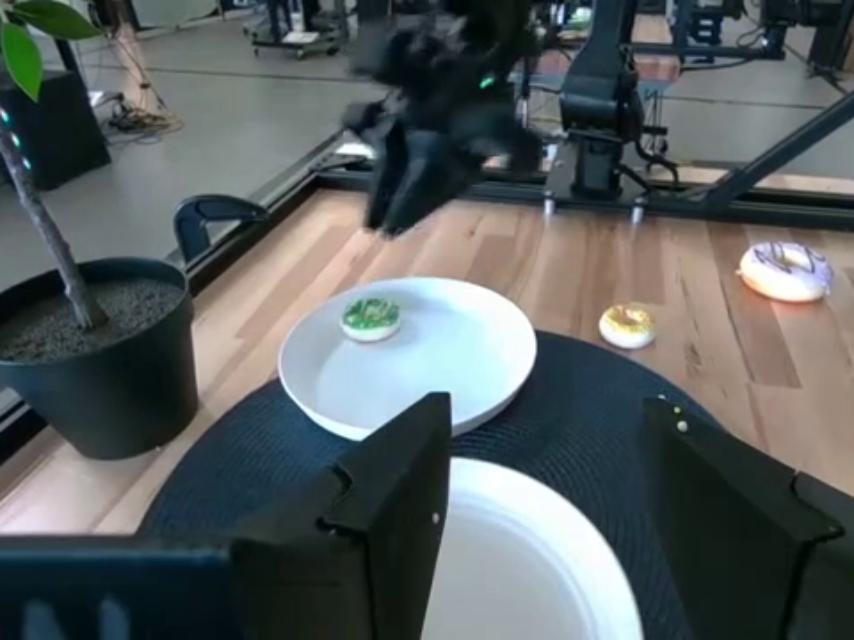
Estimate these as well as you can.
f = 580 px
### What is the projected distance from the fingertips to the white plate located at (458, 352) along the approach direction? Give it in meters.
0.336 m

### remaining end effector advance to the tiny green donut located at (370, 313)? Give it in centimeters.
36.6 cm

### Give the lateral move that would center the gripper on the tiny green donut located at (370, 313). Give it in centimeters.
12.4 cm left

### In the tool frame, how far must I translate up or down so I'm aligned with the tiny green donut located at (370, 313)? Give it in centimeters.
10.2 cm down

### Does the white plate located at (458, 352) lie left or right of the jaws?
left

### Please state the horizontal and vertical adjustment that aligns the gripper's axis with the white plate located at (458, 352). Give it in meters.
0.049 m left and 0.125 m down

